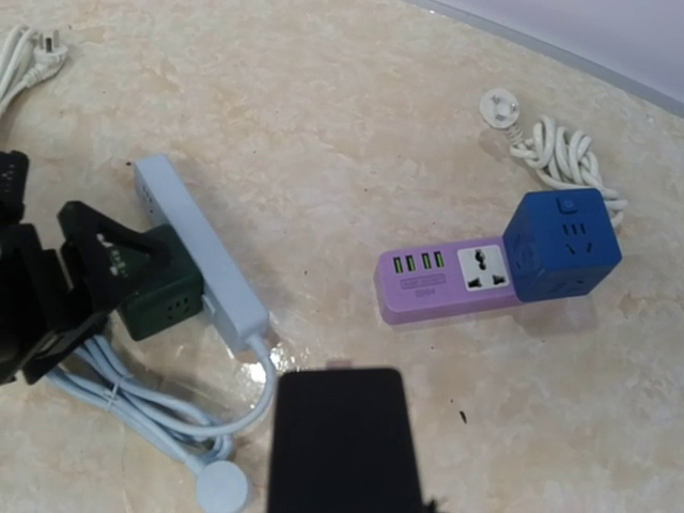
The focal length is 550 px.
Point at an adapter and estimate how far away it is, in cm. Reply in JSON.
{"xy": [454, 278], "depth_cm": 39.5}
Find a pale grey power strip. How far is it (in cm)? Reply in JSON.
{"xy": [233, 307], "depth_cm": 36.8}
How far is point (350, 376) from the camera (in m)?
0.106
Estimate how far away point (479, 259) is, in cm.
40.3
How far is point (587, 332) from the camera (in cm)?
41.0
